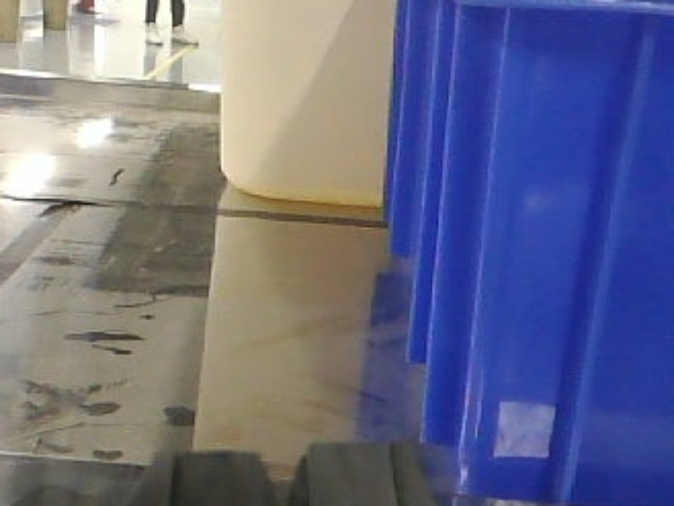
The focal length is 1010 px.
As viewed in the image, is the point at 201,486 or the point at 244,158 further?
the point at 244,158

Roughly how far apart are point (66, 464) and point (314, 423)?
10.1cm

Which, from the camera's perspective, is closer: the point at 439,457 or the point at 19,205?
the point at 439,457

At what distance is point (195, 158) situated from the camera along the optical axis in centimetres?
72.6

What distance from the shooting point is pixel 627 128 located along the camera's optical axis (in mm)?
268

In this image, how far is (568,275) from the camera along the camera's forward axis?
0.935 feet

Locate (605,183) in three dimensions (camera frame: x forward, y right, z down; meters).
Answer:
(0.277, 0.071, -0.019)

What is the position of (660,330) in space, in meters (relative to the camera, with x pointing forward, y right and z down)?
(0.288, 0.089, 0.022)

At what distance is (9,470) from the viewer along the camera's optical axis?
278mm

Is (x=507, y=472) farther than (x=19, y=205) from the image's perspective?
No

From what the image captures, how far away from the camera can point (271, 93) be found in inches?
24.54

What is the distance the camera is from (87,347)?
1.325 feet

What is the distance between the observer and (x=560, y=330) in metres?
0.290

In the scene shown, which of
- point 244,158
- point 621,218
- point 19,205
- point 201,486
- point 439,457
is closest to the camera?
point 201,486

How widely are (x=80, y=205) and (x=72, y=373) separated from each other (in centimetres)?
23.2

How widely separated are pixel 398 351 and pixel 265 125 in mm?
244

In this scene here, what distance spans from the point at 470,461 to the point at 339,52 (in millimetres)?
364

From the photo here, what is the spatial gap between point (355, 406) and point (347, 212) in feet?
0.868

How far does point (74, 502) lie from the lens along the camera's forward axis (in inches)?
10.52

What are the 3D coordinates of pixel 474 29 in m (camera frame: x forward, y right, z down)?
(0.285, 0.038, -0.062)

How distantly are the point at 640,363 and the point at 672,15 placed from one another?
9.6cm

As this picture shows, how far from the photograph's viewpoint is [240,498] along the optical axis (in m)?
0.103

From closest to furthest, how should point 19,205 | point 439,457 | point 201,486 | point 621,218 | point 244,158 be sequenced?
point 201,486 → point 621,218 → point 439,457 → point 19,205 → point 244,158
